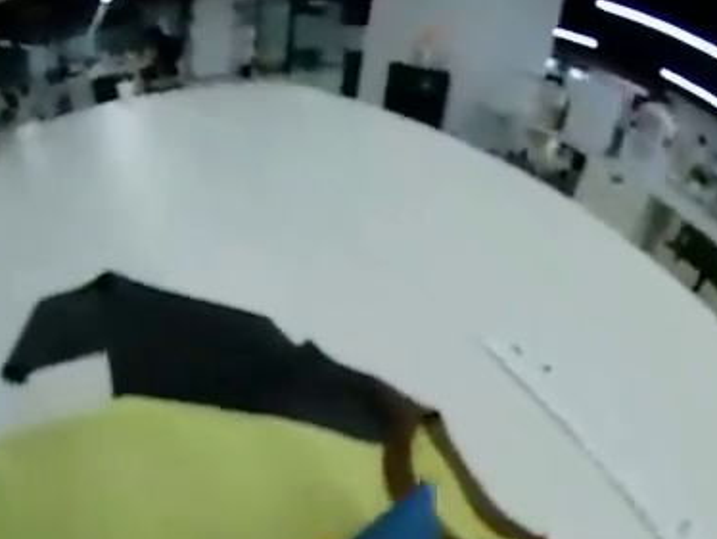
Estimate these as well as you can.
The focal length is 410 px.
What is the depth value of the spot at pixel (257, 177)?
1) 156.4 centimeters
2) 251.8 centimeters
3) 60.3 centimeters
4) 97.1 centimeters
3
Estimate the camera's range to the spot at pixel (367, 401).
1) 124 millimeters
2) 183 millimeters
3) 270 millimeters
3
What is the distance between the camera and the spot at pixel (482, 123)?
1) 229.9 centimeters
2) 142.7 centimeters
1
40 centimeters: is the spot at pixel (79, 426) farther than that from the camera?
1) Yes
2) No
2
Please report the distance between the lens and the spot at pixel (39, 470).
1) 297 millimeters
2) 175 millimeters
2
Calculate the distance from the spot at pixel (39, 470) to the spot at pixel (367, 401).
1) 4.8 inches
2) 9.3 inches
2
